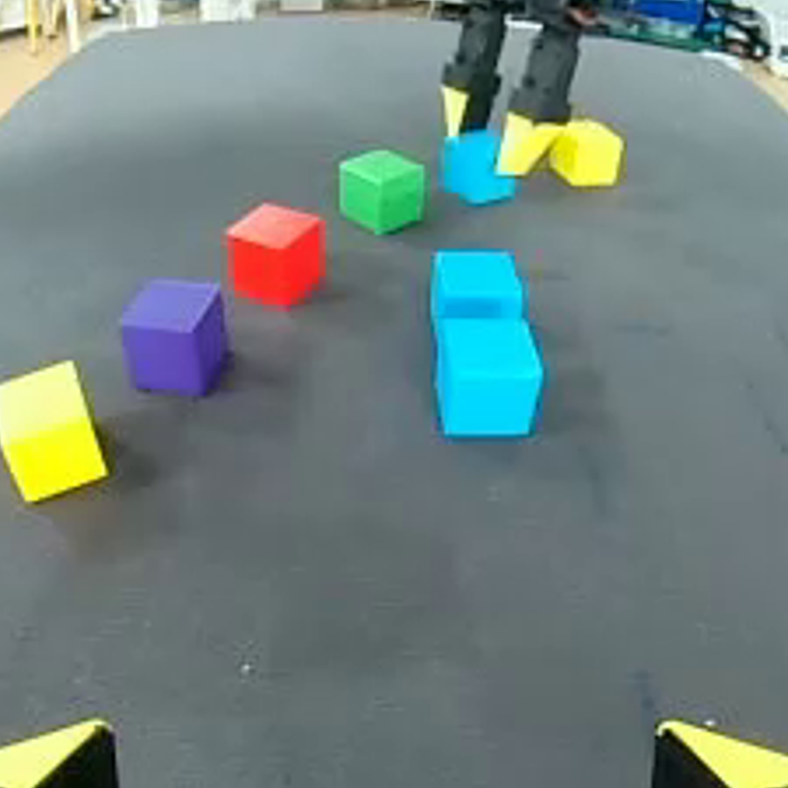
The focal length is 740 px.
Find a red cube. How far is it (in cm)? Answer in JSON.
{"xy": [274, 246], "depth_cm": 28.2}
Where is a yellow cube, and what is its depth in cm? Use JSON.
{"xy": [43, 415], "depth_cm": 21.2}
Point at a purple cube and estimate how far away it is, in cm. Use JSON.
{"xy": [173, 323], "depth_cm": 24.4}
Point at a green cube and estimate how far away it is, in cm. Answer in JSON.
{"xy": [383, 187], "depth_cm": 32.9}
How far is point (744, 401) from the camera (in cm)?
28.1
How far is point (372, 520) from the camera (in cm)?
23.1
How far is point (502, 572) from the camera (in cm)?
22.1
